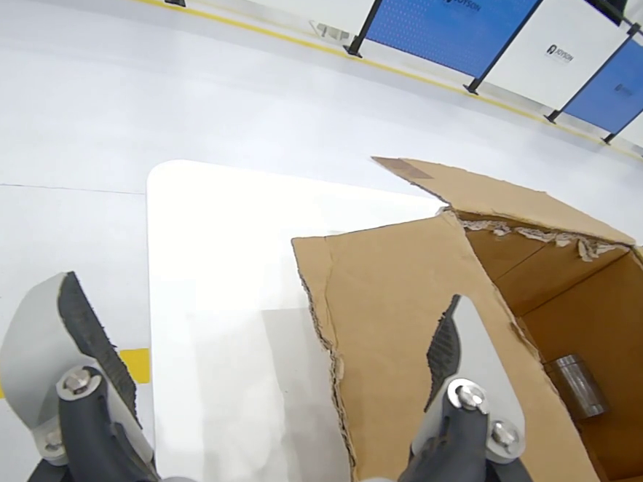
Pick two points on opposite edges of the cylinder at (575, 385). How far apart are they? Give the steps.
Actual size ≈ 7.1 cm
Endpoints: (560, 357), (593, 417)
Size in the image = √((593 - 560)² + (417 - 357)²) = 68 px
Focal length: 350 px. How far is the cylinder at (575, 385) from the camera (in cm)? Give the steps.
Distance = focal length · actual size / size in the image = 350 · 7.1 / 68 = 36.5 cm
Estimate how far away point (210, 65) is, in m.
1.915
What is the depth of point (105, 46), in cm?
167.3
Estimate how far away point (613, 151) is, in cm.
450.2
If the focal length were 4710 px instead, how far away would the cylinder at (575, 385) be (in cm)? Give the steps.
Distance = focal length · actual size / size in the image = 4710 · 7.1 / 68 = 491.8 cm
